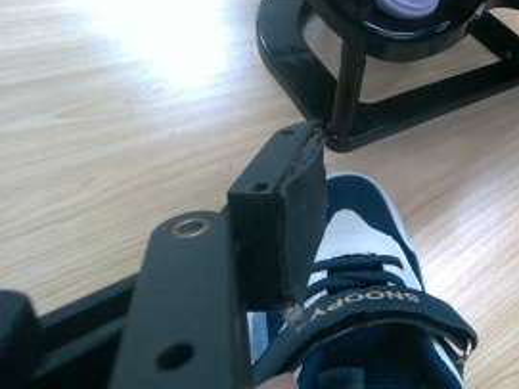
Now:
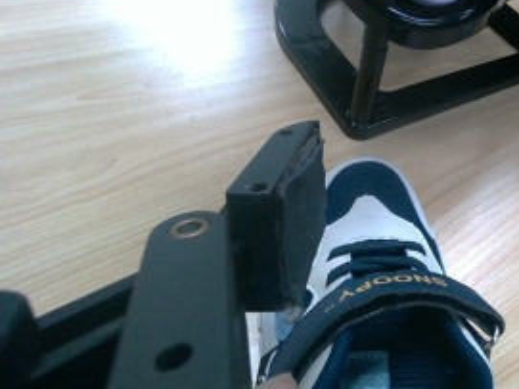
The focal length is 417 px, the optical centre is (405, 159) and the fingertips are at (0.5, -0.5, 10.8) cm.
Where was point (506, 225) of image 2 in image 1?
[489, 234]
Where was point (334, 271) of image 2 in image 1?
[310, 287]
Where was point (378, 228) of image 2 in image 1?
[356, 243]
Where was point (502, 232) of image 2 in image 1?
[485, 241]
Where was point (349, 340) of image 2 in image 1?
[320, 359]
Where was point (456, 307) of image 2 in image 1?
[429, 323]
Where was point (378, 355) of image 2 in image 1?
[354, 372]
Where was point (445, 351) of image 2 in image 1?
[418, 367]
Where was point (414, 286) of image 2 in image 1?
[386, 303]
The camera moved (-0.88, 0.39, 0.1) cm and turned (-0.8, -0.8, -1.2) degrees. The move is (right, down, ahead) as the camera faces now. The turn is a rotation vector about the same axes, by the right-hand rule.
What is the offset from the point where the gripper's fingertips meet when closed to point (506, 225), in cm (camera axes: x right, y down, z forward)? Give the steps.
In image 1: (489, 234)
Lens distortion: small
With the camera's turn undone = (489, 234) rotated by (0.8, 0.8, 1.2) degrees = (493, 230)
Parallax in x = 493 − 506 = -13 px
Pixels from centre = 493 − 405 = 88 px
Depth = (focal length × move right − pixels from centre × move ahead) ÷ parallax = (417 × (-0.88) − 88 × 0.1) ÷ (-13) = (-366.96 − 8.8) ÷ (-13) = -375.76 ÷ (-13) = 28.9 cm
Right of the camera = (x − centre x) × depth ÷ focal length = (506 − 405) × 28.9 ÷ 417 = 7.0 cm
Down from the camera = (y − centre y) × depth ÷ focal length = (225 − 159) × 28.9 ÷ 417 = 4.6 cm
Offset = (right, down, depth) − fingertips = (7.0, 4.6, 28.9) − (0.5, -0.5, 10.8) = (6.5, 5.1, 18.1) cm
Between the fingers? no
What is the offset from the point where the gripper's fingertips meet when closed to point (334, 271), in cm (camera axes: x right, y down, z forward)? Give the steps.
In image 1: (310, 287)
Lens distortion: small
With the camera's turn undone = (310, 287) rotated by (0.8, 0.8, 1.2) degrees = (314, 278)
Parallax in x = 314 − 334 = -20 px
Pixels from centre = 314 − 405 = -91 px
Depth = (focal length × move right − pixels from centre × move ahead) ÷ parallax = (417 × (-0.88) − (-91) × 0.1) ÷ (-20) = (-366.96 − (-9.1)) ÷ (-20) = -357.86 ÷ (-20) = 17.9 cm
Right of the camera = (x − centre x) × depth ÷ focal length = (334 − 405) × 17.9 ÷ 417 = -3.0 cm
Down from the camera = (y − centre y) × depth ÷ focal length = (271 − 159) × 17.9 ÷ 417 = 4.8 cm
Offset = (right, down, depth) − fingertips = (-3.0, 4.8, 17.9) − (0.5, -0.5, 10.8) = (-3.5, 5.3, 7.1) cm
Between the fingers? no
